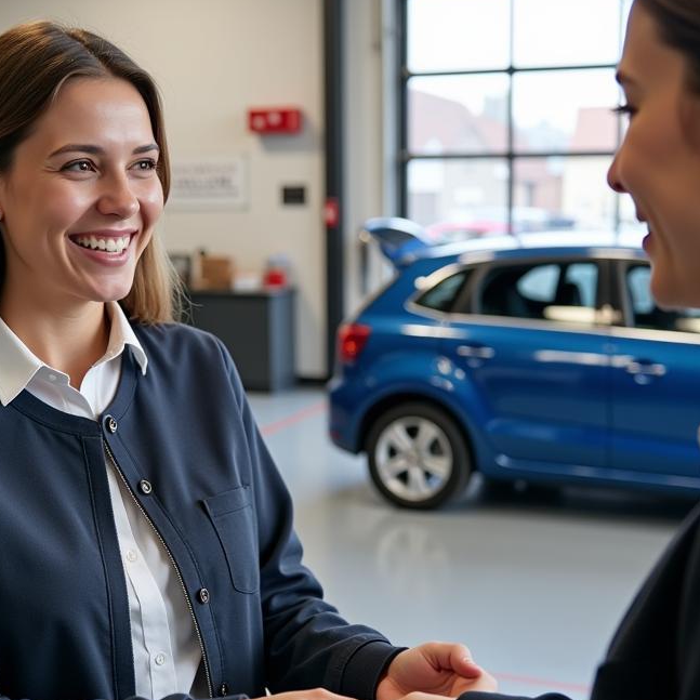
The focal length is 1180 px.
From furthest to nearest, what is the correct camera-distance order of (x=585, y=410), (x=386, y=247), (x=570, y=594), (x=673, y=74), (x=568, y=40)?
(x=568, y=40) → (x=386, y=247) → (x=585, y=410) → (x=570, y=594) → (x=673, y=74)

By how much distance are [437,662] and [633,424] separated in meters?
4.06

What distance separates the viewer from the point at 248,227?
10497 mm

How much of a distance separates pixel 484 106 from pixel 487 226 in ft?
3.28

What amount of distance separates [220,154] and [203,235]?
0.73 m

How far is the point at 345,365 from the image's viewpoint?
6000mm

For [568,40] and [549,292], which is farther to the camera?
[568,40]

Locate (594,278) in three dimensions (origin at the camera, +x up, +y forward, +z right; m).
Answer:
(0.33, 5.57, 1.14)

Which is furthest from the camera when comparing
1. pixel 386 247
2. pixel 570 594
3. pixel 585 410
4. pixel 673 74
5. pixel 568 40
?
pixel 568 40

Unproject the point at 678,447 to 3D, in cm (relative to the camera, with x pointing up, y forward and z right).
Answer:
(-43, 530, 146)

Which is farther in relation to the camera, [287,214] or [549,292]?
[287,214]

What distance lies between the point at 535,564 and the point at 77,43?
3.89m

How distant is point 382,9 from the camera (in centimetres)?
994

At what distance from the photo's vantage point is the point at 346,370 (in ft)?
19.6

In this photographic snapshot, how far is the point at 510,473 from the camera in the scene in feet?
18.7

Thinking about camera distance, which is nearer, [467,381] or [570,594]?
[570,594]

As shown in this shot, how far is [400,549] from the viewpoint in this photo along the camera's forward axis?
17.2 feet

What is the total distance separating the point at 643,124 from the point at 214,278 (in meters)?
9.44

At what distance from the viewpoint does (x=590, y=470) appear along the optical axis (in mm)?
5490

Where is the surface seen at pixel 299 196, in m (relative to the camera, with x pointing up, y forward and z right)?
(1.33, 10.27, -0.44)

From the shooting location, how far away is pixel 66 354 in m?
1.54

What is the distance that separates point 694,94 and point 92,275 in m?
0.90

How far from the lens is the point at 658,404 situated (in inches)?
209
